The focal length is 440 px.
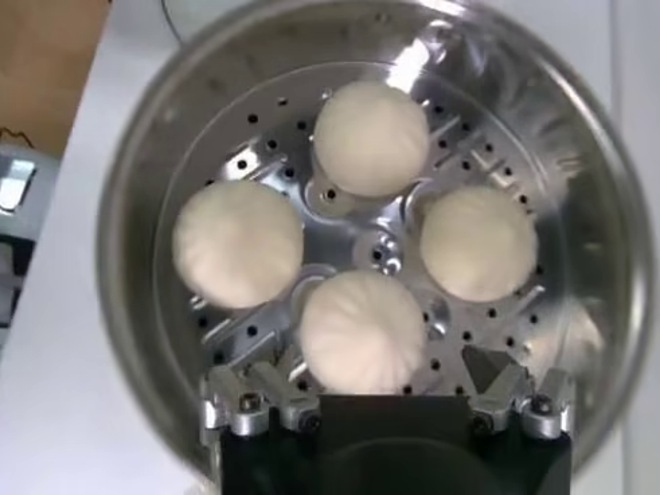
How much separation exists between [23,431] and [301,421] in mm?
327

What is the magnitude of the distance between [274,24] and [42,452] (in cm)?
36.4

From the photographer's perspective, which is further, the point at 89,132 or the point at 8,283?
the point at 8,283

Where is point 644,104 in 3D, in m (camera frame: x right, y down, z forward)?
(0.355, -0.161, 0.476)

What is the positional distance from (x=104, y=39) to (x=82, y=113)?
8.0 centimetres

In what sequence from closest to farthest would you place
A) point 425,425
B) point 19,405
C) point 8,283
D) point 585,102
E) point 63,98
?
1. point 425,425
2. point 585,102
3. point 19,405
4. point 8,283
5. point 63,98

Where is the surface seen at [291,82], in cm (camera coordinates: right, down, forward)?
(-2.6, -11.3, 30.7)

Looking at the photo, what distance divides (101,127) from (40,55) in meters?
1.08

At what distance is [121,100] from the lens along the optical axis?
0.43 meters

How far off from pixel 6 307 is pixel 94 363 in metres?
0.64

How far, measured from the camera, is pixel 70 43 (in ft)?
4.15

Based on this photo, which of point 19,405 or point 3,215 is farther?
point 3,215

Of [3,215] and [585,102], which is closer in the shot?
[585,102]

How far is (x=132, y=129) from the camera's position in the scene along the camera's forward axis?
9.49 inches

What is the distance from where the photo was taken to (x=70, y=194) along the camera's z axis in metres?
0.41

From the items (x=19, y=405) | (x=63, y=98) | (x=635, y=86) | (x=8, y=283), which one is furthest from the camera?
(x=63, y=98)

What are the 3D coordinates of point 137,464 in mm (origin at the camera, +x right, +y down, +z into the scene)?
(-155, 176, 363)

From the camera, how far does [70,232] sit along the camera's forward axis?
40.0 cm

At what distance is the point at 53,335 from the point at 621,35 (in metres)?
0.65

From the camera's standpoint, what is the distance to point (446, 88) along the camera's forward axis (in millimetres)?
315

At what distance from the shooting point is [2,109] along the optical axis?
1205 mm

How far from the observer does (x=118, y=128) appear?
1.397 feet

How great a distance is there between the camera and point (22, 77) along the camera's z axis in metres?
1.23
